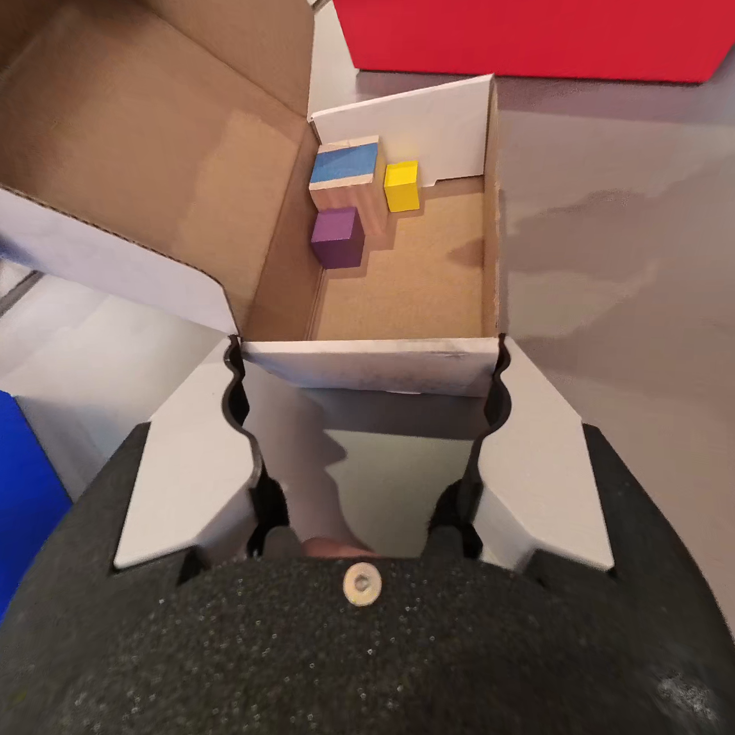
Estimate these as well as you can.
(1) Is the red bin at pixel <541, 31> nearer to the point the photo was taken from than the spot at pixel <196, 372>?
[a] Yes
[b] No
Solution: [b]
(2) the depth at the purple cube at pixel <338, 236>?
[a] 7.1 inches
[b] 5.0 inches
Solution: [a]
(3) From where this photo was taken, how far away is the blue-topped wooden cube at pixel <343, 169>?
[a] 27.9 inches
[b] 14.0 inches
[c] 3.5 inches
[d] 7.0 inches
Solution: [d]
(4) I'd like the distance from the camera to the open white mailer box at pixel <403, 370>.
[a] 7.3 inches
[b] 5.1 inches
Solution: [b]
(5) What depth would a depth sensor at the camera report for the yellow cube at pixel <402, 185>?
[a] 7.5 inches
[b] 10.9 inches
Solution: [a]
